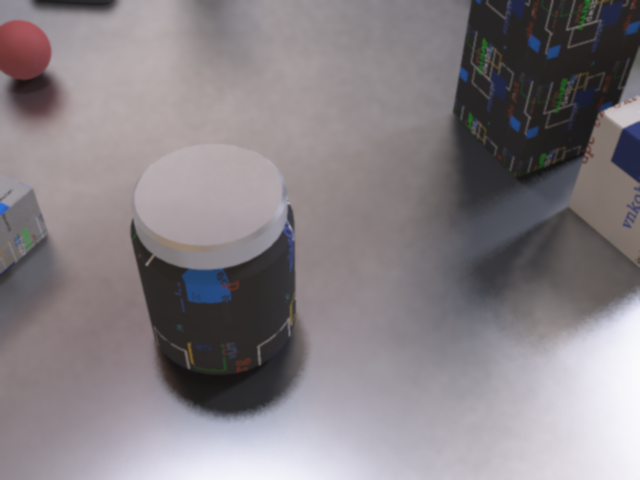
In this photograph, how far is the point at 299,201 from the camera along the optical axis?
48.6 centimetres

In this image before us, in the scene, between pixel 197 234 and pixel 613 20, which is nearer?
pixel 197 234

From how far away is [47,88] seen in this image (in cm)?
56.0

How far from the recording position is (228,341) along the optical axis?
374mm

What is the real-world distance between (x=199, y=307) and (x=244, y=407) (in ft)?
0.208

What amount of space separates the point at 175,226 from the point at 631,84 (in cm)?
38.2

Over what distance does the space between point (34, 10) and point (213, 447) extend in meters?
0.417

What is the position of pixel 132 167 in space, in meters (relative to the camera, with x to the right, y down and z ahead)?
(-0.119, -0.046, 0.505)

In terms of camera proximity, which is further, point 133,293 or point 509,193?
point 509,193

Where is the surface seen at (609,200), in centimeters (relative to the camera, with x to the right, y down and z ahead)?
(16.4, -2.2, 45.1)

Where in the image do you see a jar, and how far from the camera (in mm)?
(216, 257), 335 mm

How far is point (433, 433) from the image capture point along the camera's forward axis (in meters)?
0.379

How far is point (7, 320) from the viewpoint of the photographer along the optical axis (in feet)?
1.383

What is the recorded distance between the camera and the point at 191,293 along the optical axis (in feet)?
1.141

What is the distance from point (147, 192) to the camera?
1.158 ft

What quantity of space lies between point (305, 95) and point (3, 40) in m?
0.207

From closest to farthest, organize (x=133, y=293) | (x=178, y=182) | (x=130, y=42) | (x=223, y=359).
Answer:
(x=178, y=182), (x=223, y=359), (x=133, y=293), (x=130, y=42)

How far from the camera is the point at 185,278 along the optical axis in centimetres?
34.3
